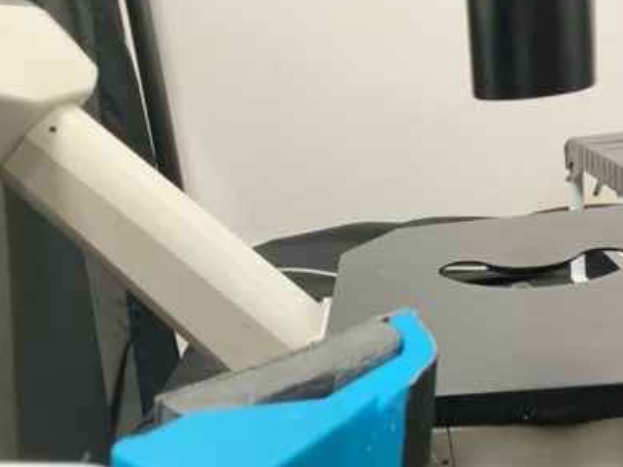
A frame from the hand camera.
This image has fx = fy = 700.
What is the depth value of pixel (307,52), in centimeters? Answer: 101.2 centimeters
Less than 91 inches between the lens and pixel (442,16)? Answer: yes
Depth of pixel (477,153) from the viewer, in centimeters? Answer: 100.1 centimeters
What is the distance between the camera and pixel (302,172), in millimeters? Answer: 1061 millimeters
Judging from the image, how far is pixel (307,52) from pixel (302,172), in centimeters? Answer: 17.6 centimeters
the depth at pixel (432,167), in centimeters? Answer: 101.9 centimeters
